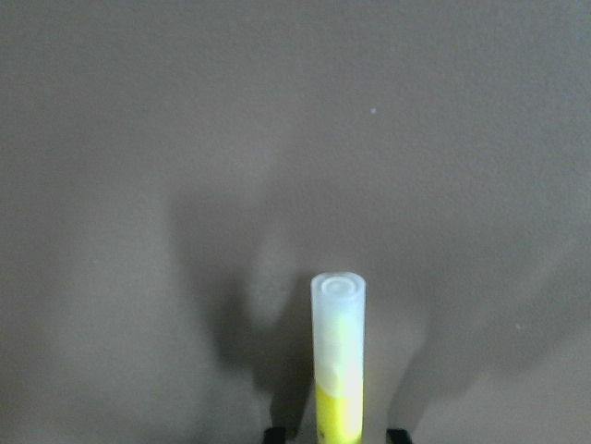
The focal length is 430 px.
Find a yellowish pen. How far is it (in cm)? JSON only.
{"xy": [337, 291], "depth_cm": 12.3}
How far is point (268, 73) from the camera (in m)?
0.11
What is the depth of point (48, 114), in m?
0.12
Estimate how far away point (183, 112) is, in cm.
11.4
